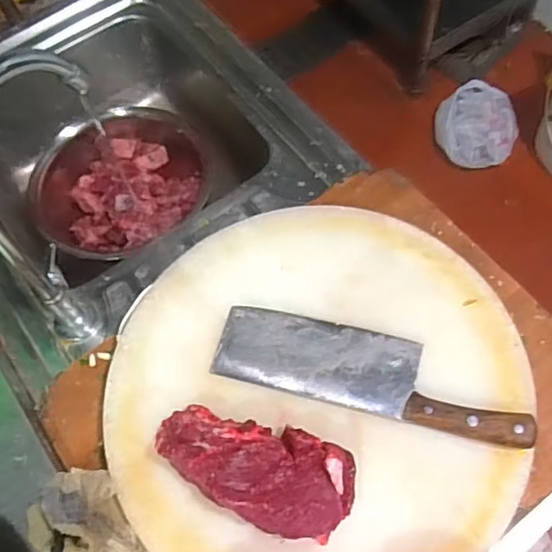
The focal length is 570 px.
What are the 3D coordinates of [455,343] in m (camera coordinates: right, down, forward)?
(0.182, 0.069, 0.564)

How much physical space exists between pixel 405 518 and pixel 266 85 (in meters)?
0.621

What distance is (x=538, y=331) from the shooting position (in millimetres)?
612

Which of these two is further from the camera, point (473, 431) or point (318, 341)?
point (318, 341)

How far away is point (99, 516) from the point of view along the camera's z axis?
1.699ft

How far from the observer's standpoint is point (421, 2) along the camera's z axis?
5.460ft

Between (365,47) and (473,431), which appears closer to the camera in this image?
(473,431)

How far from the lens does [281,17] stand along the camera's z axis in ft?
7.010

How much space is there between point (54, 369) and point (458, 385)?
460 mm

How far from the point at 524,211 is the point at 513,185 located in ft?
0.290

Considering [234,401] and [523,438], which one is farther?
[234,401]

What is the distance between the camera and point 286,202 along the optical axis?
0.771 m

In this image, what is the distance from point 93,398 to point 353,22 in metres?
1.722

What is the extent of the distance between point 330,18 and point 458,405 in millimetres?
1815

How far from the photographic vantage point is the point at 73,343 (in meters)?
0.700

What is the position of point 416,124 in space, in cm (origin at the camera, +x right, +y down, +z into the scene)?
(45.2, -48.6, 181.4)

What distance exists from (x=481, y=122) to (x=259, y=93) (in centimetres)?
107.5

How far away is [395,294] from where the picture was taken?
0.597 meters

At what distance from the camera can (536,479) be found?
54.6cm

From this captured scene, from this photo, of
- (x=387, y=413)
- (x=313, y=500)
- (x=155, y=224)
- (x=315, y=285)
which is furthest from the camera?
(x=155, y=224)

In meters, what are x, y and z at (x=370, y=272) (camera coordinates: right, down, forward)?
(0.102, -0.003, 0.606)

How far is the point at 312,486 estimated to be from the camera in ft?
1.561

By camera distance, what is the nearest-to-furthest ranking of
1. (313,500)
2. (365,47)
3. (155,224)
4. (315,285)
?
(313,500) < (315,285) < (155,224) < (365,47)
